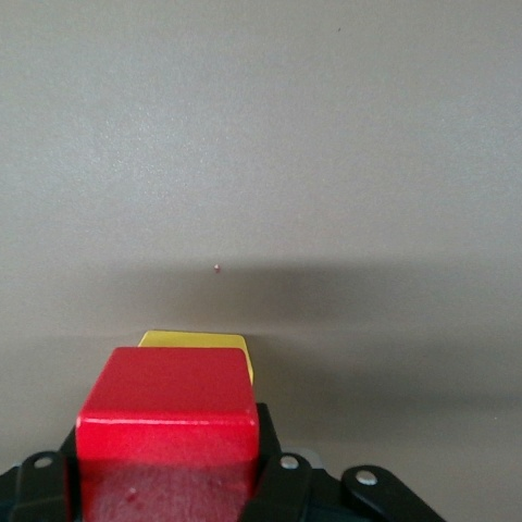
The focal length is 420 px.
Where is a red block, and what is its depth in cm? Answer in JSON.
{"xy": [168, 421], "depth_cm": 11.2}
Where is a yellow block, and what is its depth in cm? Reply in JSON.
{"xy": [154, 337], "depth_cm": 20.4}
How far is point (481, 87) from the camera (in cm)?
19.1
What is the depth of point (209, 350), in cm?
15.4
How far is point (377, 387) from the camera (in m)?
0.21
